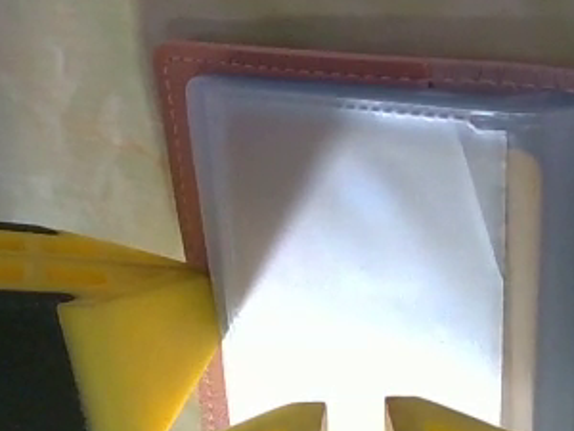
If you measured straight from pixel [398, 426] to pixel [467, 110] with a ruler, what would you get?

about 0.039 metres

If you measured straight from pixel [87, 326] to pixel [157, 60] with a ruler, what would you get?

about 0.055 metres

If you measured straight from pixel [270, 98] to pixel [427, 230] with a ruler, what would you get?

about 0.032 metres

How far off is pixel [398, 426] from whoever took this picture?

about 0.083 metres

